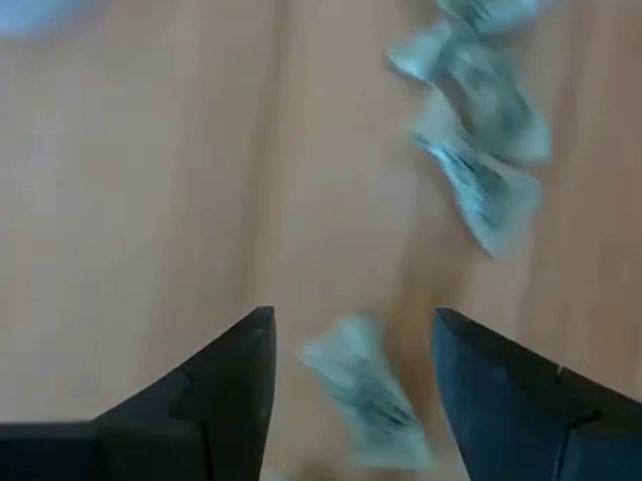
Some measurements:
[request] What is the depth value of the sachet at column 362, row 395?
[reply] Looks like 16.1 centimeters.
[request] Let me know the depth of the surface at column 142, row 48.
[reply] The surface at column 142, row 48 sits about 16.7 centimeters away.
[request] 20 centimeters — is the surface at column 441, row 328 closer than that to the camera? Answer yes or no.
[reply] yes
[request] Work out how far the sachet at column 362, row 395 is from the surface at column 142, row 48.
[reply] It's about 14.7 centimeters.
